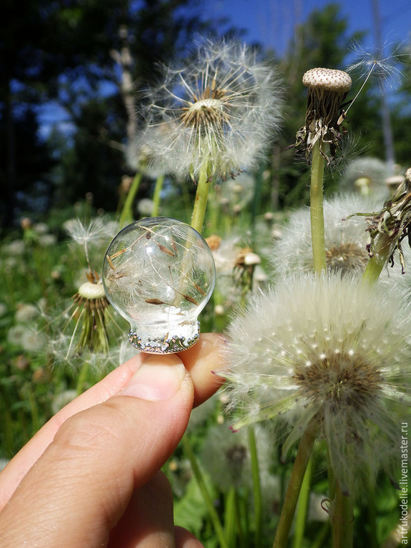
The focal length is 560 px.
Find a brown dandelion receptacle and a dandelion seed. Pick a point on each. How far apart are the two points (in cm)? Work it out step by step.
Brown dandelion receptacle: pixel (324, 110), depth: about 14.1 cm
Dandelion seed: pixel (375, 63), depth: about 14.8 cm
Difference in the image plane: about 2.1 cm
Depth difference = 14.8 - 14.1 = 0.7 cm
Distance = sqrt(difference in the image plane^2 + depth difference^2) = sqrt(2.1^2 + 0.7^2) = 2.2 cm
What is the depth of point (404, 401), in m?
0.13
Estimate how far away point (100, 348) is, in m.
0.21
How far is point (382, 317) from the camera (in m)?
0.13
